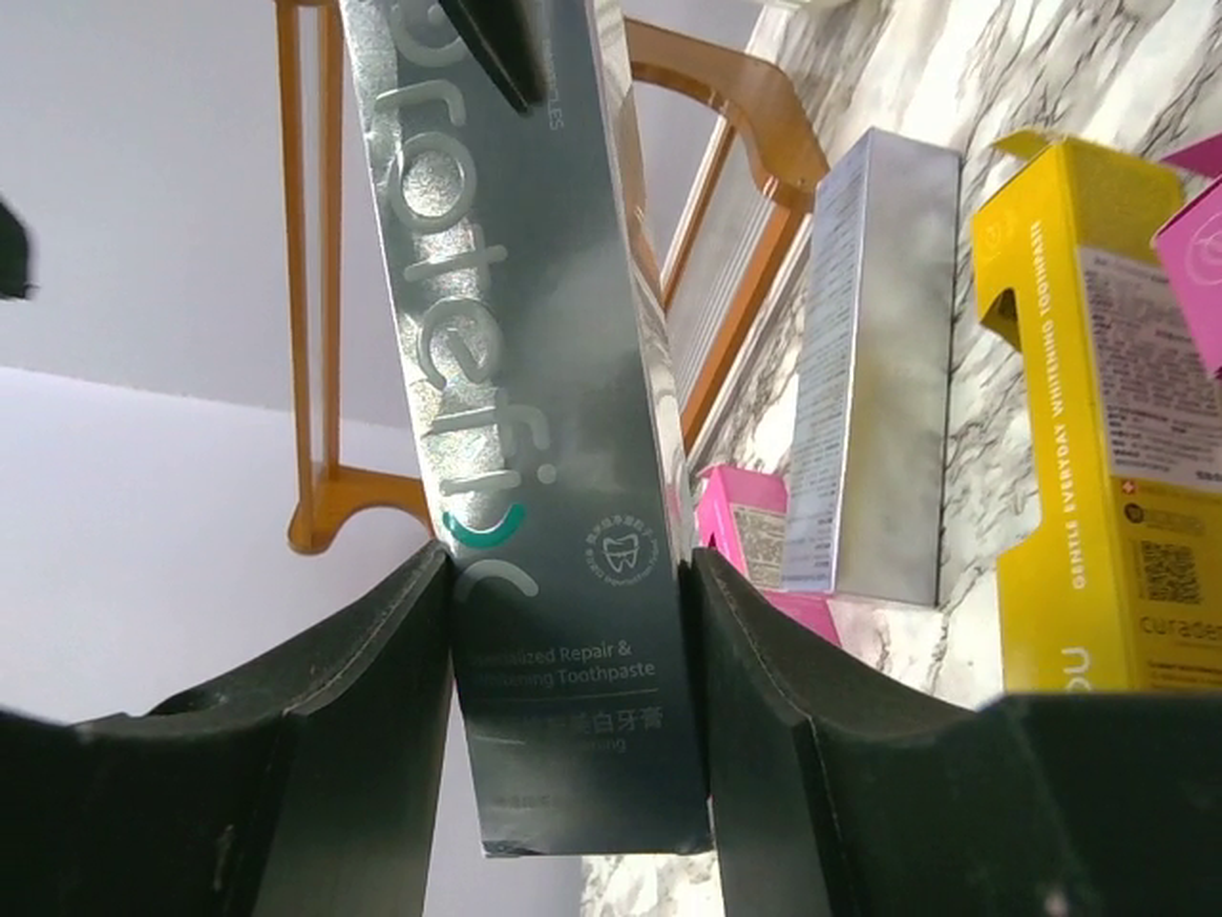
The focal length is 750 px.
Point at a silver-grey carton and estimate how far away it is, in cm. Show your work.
Position in the image: (527, 316)
Opposite edges: (492, 83), (601, 853)
Apparent span = sqrt((601 - 492)**2 + (853 - 83)**2) = 778 px
True span ~ 13.0 cm
Depth = focal length * true span / apparent span = 750 * 13.0 / 778 = 12.5 cm
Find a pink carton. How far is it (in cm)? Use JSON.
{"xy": [739, 514], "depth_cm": 34.9}
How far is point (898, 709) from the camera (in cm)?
6.9
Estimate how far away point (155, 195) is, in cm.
70.8
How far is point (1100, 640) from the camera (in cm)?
14.1
